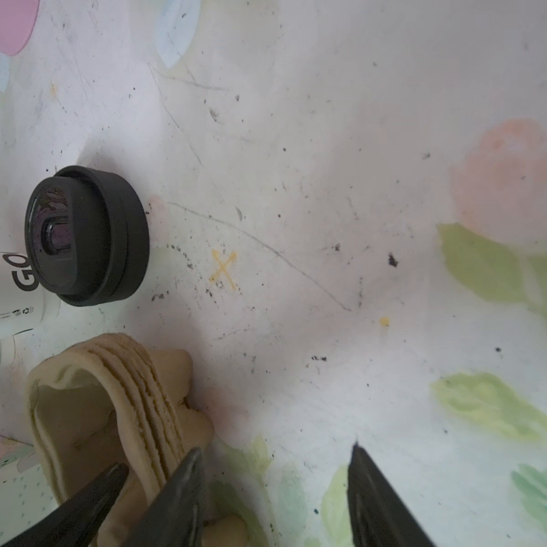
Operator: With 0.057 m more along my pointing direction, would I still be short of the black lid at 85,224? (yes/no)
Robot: Yes
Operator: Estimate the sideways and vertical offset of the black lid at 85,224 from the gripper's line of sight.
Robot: 0.112 m to the left, 0.037 m up
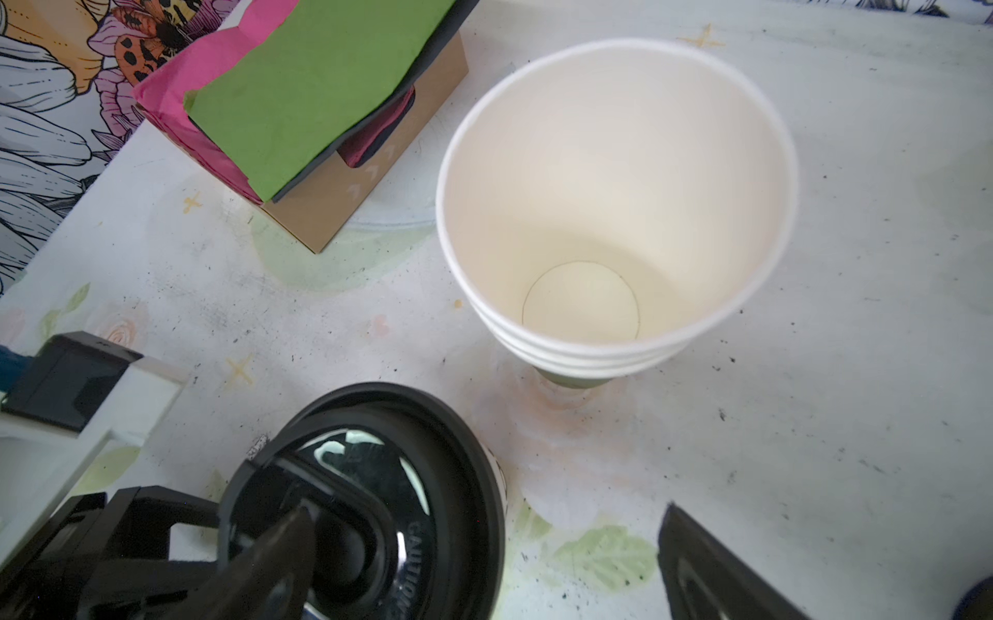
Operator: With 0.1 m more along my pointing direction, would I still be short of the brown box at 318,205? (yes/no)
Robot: Yes
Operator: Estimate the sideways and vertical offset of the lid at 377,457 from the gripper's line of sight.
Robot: 0.030 m to the left, 0.012 m up
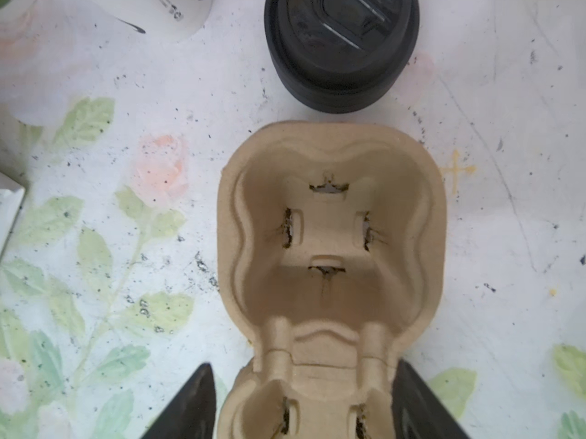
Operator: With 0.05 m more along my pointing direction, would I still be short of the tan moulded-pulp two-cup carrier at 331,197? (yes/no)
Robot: Yes
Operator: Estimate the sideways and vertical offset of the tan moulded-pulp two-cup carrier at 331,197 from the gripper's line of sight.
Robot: 0.019 m to the right, 0.009 m up
